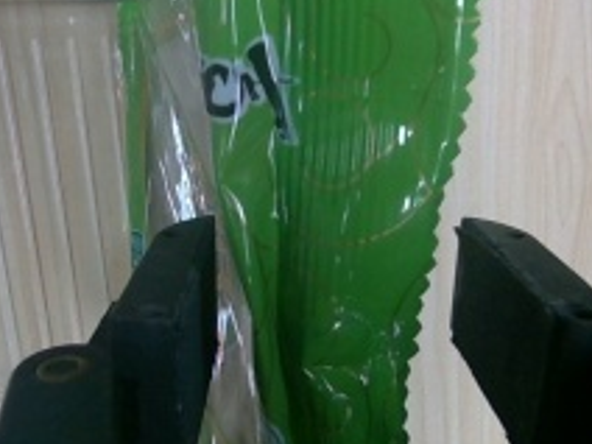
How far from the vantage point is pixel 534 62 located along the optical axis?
0.246 m

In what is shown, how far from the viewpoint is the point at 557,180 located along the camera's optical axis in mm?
263

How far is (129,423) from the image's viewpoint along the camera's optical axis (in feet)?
0.236

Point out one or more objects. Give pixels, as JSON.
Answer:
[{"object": "green plastic snack packet", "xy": [322, 171]}]

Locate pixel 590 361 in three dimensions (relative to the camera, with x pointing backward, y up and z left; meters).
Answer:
(-0.073, -0.017, -0.035)

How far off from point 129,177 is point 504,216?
6.08 inches

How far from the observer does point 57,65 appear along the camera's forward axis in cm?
18.8

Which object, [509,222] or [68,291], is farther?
[509,222]

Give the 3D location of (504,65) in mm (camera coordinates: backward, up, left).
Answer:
(-242, 62, -82)

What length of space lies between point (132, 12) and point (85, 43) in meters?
0.018

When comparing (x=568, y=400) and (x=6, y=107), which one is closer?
(x=568, y=400)

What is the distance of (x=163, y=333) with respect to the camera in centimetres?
7.1

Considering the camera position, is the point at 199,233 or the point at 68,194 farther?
the point at 68,194

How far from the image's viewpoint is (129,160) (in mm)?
198

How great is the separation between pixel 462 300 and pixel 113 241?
13.5 centimetres

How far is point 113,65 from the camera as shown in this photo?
7.61 inches

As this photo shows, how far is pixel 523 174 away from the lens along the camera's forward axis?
25.6cm

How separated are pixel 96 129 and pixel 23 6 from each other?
0.137ft
